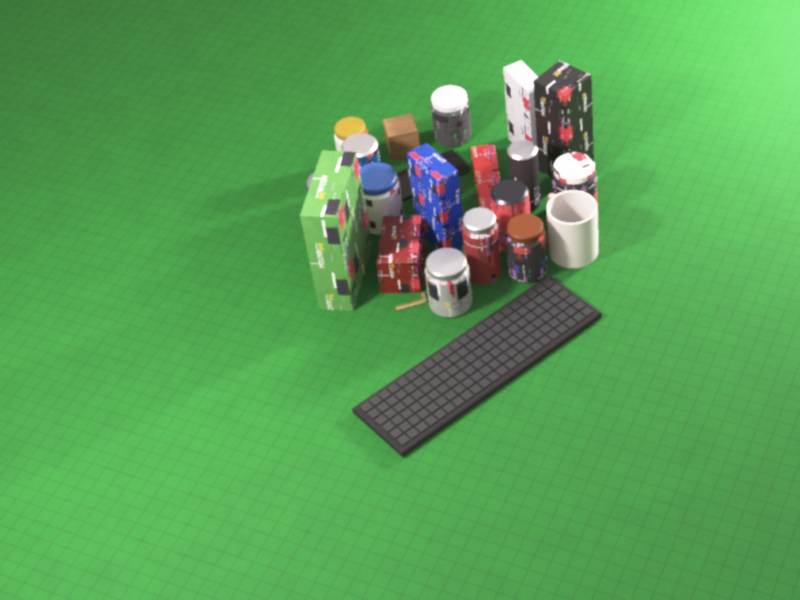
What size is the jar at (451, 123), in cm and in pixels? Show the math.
Physical span ≈ 11.5 cm
Endpoints: (448, 86), (454, 146)
Span in the image = √((454 − 448)² + (146 − 86)²) = 60 px
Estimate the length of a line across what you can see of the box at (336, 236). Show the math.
Physical span ≈ 27.6 cm
Endpoints: (323, 151), (349, 310)
Span in the image = √((349 − 323)² + (310 − 151)²) = 161 px
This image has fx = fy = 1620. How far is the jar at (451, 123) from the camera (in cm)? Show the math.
Distance = focal length × physical span ÷ span in the image = 1620 × 11.5 ÷ 60 = 310.5 cm
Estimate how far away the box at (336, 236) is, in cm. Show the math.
Distance = focal length × physical span ÷ span in the image = 1620 × 27.6 ÷ 161 = 277.7 cm
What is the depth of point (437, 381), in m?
2.64
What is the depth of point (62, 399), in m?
2.72
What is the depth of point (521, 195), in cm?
277.4
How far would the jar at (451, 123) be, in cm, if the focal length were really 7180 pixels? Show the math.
Distance = focal length × physical span ÷ span in the image = 7180 × 11.5 ÷ 60 = 1376.2 cm
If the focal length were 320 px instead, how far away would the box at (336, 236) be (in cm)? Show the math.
Distance = focal length × physical span ÷ span in the image = 320 × 27.6 ÷ 161 = 54.9 cm
